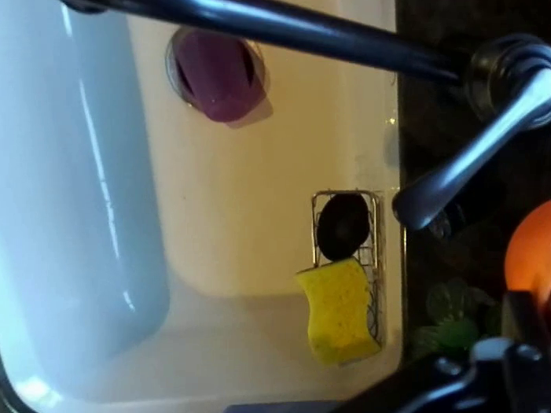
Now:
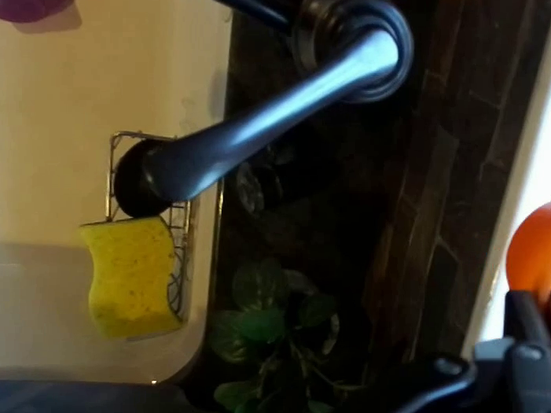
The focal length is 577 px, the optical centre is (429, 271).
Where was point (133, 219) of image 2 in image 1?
[333, 262]
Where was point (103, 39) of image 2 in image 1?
[291, 120]
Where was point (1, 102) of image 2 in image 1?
[223, 186]
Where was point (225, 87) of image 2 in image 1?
[397, 139]
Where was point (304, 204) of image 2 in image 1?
[474, 227]
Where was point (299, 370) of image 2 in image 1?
hidden
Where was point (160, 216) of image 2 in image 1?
[354, 257]
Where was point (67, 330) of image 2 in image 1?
[292, 361]
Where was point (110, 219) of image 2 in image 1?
[316, 265]
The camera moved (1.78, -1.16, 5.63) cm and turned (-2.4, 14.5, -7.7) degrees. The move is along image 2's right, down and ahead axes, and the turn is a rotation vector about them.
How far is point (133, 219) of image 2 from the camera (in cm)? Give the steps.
In image 1: (333, 262)
Lens distortion: small
Without the rotation = (333, 262) rotated by (2.4, -14.5, 7.7) degrees = (177, 212)
Parallax in x = 177 - 133 = 44 px
Pixels from centre = 177 - 429 = -252 px
Depth = (focal length * move right - pixels from centre * move ahead) / parallax = (577 * 1.78 - (-252) * 5.63) / 44 = (1027.06 - (-1418.76)) / 44 = 2445.82 / 44 = 55.6 cm
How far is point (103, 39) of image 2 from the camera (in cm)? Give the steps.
In image 1: (291, 120)
Lens distortion: small
Without the rotation = (291, 120) rotated by (2.4, -14.5, 7.7) degrees = (147, 48)
Parallax in x = 147 - 103 = 44 px
Pixels from centre = 147 - 429 = -282 px
Depth = (focal length * move right - pixels from centre * move ahead) / parallax = (577 * 1.78 - (-282) * 5.63) / 44 = (1027.06 - (-1587.66)) / 44 = 2614.72 / 44 = 59.4 cm
